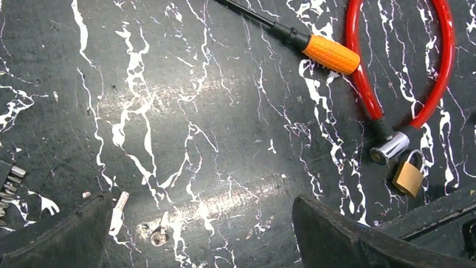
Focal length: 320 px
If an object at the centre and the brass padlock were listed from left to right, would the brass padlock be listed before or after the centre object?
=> After
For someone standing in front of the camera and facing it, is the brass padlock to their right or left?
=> Left
